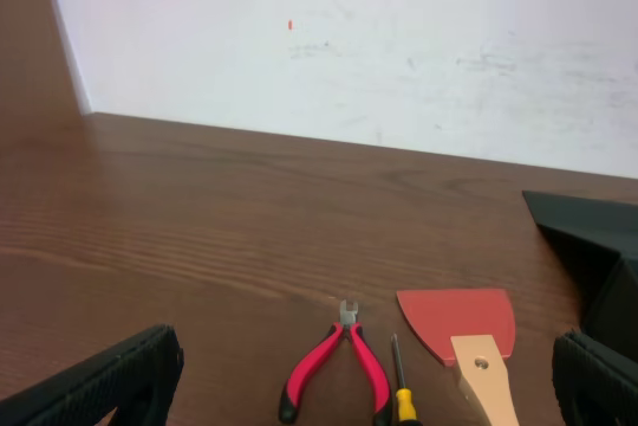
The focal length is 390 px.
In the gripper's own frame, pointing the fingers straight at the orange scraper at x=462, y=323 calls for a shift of 0.074 m to the right and 0.141 m down.
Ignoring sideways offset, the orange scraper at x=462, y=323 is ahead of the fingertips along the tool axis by 0.165 m.
